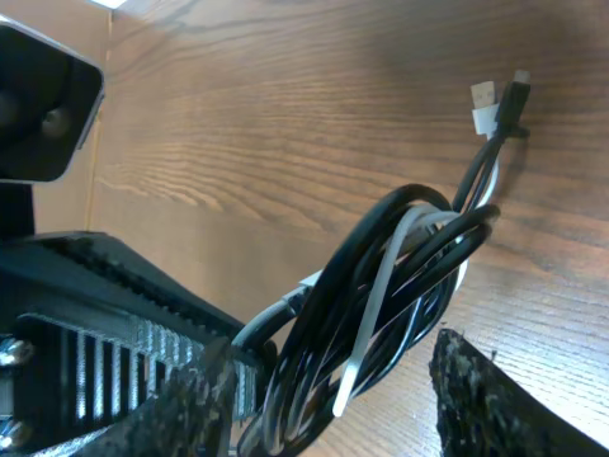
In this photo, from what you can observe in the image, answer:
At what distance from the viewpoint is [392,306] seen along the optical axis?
0.110 meters

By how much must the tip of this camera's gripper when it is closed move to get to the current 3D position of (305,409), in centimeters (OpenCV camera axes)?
(-0.4, 1.5, 1.9)

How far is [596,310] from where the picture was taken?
0.201 m

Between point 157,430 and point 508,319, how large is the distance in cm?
21.7

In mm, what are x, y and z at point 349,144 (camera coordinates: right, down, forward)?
(37, -69, 335)

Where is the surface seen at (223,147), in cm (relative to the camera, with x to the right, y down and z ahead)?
(-9.2, -9.3, 48.0)

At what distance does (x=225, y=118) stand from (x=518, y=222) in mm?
352

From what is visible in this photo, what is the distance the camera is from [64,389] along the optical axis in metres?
0.109

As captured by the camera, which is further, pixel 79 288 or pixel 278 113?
pixel 278 113

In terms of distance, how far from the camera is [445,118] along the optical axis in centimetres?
27.1

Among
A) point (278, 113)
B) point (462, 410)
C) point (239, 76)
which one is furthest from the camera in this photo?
point (239, 76)

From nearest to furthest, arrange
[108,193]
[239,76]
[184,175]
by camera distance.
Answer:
[239,76] < [184,175] < [108,193]

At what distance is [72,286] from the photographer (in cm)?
10.6

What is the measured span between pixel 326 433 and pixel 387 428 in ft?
0.212

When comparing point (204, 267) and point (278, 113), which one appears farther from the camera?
point (204, 267)

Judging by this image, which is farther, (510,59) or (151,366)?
(510,59)

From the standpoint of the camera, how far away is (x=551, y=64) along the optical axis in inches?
8.81

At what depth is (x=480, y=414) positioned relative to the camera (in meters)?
0.079

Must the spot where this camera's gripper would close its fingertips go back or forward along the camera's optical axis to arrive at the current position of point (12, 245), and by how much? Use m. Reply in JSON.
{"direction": "forward", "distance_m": 0.019}

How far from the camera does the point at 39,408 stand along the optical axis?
0.108 metres

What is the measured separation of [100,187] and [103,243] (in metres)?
0.752

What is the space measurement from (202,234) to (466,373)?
0.451m

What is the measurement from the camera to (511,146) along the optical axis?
237 mm

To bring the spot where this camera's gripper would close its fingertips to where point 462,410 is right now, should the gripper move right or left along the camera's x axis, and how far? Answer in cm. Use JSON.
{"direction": "right", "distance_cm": 2.9}

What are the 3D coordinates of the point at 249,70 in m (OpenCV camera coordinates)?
(-0.060, -0.173, 0.451)

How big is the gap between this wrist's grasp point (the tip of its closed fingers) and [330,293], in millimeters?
20

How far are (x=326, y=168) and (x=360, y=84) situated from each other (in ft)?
0.241
